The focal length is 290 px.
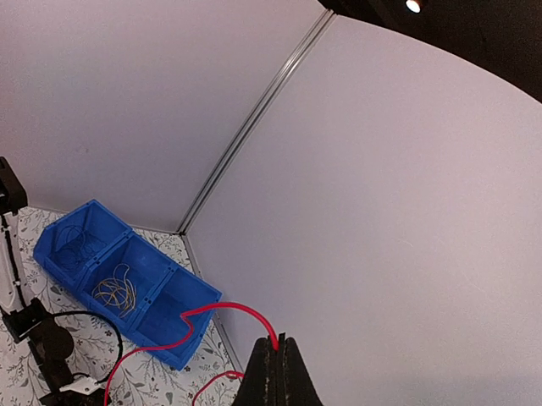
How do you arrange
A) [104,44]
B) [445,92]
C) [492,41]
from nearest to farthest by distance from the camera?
[445,92], [104,44], [492,41]

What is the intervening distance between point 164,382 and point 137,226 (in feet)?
1.965

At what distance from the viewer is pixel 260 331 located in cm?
71.4

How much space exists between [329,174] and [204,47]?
0.483m

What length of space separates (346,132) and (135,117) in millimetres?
577

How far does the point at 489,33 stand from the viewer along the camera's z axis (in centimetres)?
231.2

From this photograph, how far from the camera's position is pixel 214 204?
3.215 ft

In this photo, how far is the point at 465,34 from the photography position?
2591 millimetres

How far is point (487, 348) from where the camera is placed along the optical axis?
0.351 m

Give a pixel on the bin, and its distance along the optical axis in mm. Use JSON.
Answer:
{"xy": [140, 334], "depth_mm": 561}

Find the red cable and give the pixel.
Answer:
(229, 306)

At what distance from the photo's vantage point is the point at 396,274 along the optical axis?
511 millimetres

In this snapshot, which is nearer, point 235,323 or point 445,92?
point 445,92

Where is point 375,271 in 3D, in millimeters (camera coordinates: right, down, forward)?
(208, 142, 544)

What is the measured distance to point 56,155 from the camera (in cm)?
67.3

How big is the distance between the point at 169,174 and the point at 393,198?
695 mm

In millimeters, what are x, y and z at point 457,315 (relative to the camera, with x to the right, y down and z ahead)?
(326, 200, 408)

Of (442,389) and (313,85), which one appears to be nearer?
(442,389)

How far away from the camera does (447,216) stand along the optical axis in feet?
1.519
